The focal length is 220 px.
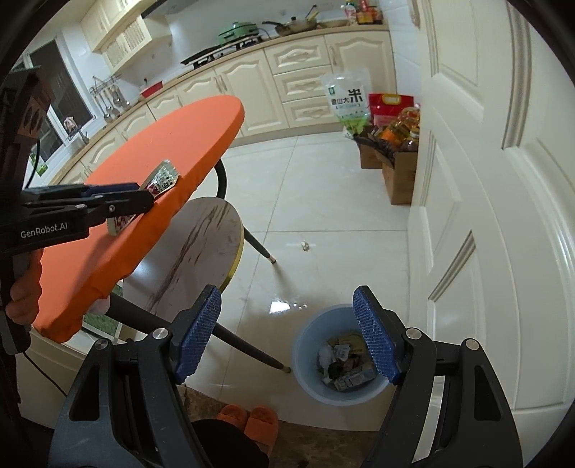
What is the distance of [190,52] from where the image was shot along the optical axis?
1.581 metres

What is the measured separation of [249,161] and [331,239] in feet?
3.181

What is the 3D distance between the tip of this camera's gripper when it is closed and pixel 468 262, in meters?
0.322

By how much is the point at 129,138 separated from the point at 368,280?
2.061 m

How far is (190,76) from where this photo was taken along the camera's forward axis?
1349 mm

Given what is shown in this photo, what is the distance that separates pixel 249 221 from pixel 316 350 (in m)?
0.780

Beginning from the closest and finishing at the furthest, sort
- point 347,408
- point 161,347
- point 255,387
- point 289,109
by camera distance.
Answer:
1. point 161,347
2. point 347,408
3. point 255,387
4. point 289,109

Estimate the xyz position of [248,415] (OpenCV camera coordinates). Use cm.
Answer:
(-12.9, 65.6, 58.2)

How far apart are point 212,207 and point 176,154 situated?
0.319 m

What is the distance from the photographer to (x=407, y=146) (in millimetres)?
781

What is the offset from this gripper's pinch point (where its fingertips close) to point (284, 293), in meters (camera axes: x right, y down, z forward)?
(-0.003, 0.219, 0.756)

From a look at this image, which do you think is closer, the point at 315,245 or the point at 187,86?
the point at 315,245

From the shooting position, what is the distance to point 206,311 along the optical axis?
3.77 inches

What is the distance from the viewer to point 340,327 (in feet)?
1.994

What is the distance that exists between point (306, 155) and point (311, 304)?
1029 millimetres

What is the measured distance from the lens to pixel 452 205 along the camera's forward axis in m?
0.340

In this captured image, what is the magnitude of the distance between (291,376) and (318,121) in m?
1.631

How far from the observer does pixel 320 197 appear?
1177 millimetres

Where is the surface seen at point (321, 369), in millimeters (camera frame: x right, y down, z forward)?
(118, 448, 615)

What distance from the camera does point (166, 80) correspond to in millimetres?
1769

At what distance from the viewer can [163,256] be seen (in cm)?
48.2

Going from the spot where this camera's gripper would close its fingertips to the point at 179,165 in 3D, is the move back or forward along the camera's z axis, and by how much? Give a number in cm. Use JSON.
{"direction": "forward", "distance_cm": 7.9}

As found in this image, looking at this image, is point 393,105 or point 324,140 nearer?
point 393,105

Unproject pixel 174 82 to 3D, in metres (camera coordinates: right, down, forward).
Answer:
(-0.937, -1.256, 1.390)

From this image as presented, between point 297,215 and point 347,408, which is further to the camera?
point 297,215

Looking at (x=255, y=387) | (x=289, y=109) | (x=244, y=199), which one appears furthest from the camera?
(x=289, y=109)

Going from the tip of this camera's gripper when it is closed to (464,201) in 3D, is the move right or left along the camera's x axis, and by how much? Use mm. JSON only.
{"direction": "right", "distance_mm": 296}
